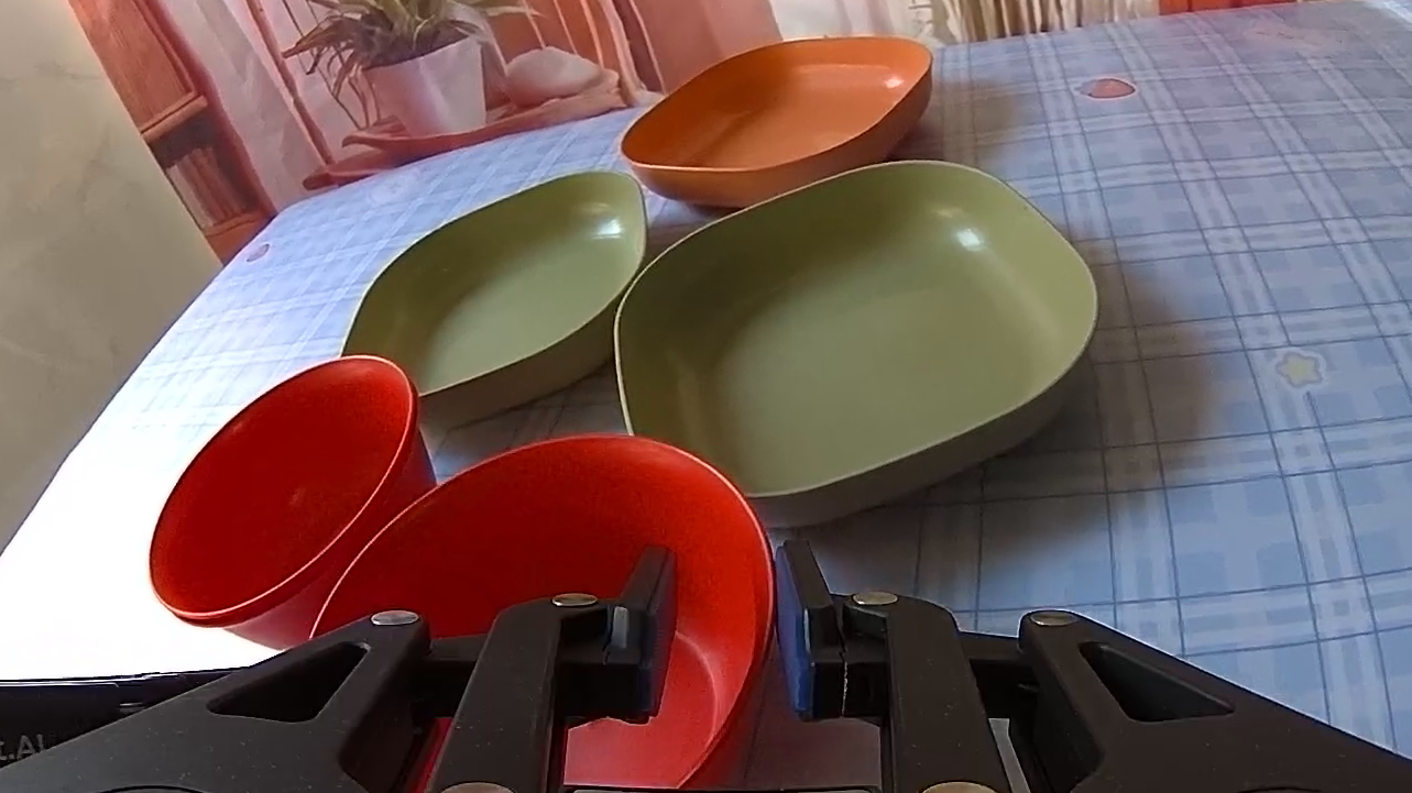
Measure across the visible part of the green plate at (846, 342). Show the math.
True span ≈ 14.6 cm
Opposite edges: (629, 426), (1077, 255)
Span in the image = √((1077 - 629)² + (426 - 255)²) = 480 px
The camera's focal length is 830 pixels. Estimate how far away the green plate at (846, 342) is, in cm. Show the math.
Depth = focal length × true span / span in the image = 830 × 14.6 / 480 = 25.2 cm
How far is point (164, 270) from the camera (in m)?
1.02
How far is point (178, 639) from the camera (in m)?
0.28
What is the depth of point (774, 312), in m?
0.30
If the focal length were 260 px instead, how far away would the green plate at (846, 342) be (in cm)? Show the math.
Depth = focal length × true span / span in the image = 260 × 14.6 / 480 = 7.9 cm
